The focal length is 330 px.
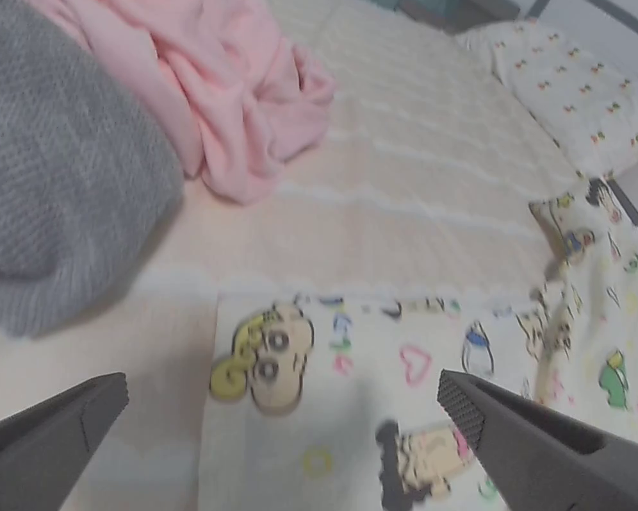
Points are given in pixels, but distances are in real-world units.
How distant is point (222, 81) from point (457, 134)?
0.35 m

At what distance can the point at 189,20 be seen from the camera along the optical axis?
5.45 inches

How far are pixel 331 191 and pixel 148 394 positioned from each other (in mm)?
171

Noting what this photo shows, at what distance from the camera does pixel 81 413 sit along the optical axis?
0.07 m

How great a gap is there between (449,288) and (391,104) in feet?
0.83

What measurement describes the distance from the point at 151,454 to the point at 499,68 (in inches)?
43.61

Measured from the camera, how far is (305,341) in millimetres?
147

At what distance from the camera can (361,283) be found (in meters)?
0.19

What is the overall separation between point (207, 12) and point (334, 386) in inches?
8.72

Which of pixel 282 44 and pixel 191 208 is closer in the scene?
pixel 191 208

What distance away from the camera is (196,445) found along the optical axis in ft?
0.35

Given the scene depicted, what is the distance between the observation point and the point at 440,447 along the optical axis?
142 mm

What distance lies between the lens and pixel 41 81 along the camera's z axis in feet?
0.23

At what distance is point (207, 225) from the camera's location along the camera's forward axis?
172 millimetres

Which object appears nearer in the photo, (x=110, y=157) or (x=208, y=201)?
(x=110, y=157)

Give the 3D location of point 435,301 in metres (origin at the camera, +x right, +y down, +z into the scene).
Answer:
(0.071, 0.029, 0.201)

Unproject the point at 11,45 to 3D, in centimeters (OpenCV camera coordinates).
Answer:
(-9.1, -6.1, 6.1)

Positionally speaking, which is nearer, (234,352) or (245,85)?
(234,352)

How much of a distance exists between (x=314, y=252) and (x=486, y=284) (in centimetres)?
14.2

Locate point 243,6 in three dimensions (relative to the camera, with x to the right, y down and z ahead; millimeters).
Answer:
(-51, -178, 195)

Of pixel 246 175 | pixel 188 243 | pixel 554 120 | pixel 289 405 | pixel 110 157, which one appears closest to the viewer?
pixel 110 157

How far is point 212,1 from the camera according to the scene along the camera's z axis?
6.74 inches

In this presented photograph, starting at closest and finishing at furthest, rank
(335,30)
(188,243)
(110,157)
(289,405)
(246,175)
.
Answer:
(110,157), (289,405), (188,243), (246,175), (335,30)
